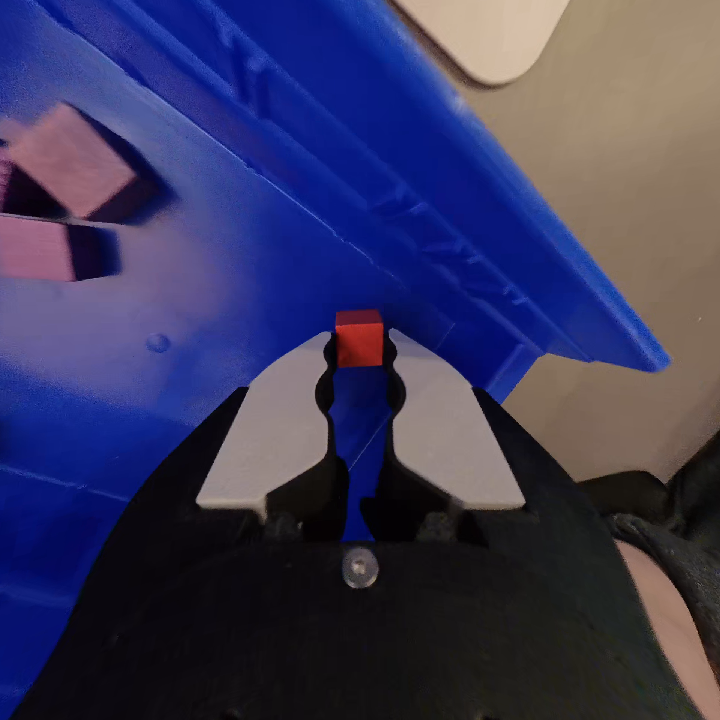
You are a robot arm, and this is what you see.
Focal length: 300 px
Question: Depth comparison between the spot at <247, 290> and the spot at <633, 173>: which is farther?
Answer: spot at <633, 173>

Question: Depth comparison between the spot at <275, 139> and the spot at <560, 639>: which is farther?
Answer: spot at <275, 139>

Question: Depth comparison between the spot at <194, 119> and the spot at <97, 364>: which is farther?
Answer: spot at <97, 364>

